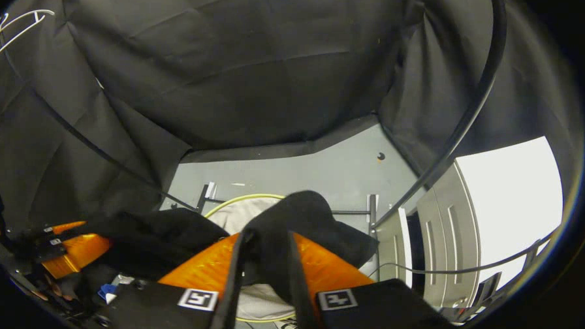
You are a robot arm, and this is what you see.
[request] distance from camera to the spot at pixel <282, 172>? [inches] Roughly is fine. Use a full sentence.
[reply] Seen from the camera, the spot at pixel <282, 172> lies at a depth of 41 in.
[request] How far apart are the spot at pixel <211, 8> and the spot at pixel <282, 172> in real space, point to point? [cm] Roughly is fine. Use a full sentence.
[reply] The actual distance between the spot at pixel <211, 8> and the spot at pixel <282, 172> is close to 88 cm.
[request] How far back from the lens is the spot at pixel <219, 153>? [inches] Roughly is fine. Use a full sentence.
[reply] The depth of the spot at pixel <219, 153> is 46 in.
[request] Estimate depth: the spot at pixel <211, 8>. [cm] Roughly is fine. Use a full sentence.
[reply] From the lens, the spot at pixel <211, 8> is about 48 cm away.
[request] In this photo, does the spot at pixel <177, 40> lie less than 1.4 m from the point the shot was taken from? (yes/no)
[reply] Yes.
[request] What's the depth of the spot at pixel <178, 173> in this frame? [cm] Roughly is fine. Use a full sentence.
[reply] The camera sees the spot at pixel <178, 173> at a depth of 116 cm.
